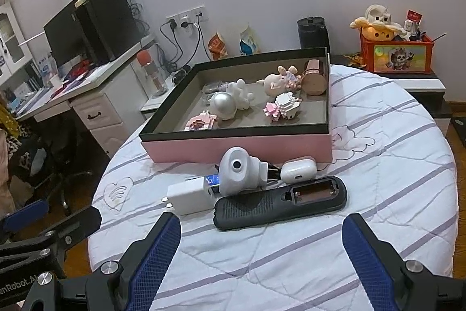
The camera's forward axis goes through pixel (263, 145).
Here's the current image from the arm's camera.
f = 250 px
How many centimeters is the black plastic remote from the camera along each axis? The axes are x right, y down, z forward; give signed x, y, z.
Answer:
(7.0, 4.7, 26.2)
